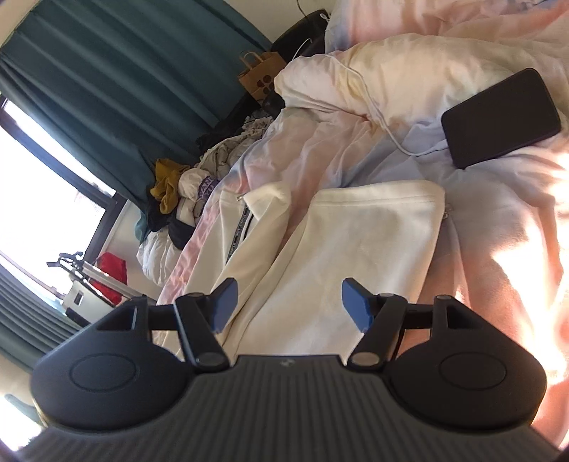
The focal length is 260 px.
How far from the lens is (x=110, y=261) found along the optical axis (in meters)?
1.308

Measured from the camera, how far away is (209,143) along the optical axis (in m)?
1.232

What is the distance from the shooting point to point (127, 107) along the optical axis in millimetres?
1225

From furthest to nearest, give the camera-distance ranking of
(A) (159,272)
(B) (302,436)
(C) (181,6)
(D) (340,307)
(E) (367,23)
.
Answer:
(C) (181,6)
(A) (159,272)
(E) (367,23)
(D) (340,307)
(B) (302,436)

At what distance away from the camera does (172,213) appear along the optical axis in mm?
1107

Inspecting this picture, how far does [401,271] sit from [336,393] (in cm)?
19.4

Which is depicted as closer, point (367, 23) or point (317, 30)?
point (367, 23)

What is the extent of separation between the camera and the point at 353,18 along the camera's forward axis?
46.3cm

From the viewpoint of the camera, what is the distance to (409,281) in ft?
0.662

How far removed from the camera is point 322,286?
0.909 feet

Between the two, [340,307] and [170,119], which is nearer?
[340,307]

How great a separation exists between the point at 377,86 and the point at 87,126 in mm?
1497

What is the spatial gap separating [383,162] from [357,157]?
0.043 metres

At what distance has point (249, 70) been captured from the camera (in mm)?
1295

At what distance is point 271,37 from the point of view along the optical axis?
4.920ft

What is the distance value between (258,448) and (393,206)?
25.7 cm

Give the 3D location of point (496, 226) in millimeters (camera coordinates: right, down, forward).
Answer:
(183, 4, 181)

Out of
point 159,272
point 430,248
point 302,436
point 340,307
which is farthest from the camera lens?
point 159,272

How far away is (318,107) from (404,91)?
270 millimetres

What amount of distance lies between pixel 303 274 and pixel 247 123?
127.7cm

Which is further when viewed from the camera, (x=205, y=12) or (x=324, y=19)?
(x=205, y=12)

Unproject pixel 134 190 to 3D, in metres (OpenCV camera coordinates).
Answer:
(-0.839, -0.166, 1.264)

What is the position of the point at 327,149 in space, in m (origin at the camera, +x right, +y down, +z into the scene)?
(0.065, -0.121, 0.430)
